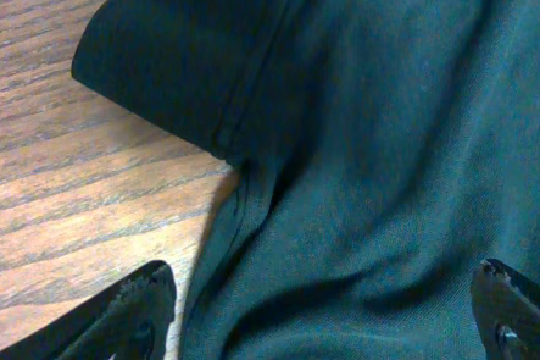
To center on the black T-shirt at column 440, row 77, the arm must translate right.
The camera depth at the black T-shirt is 18.6 cm.
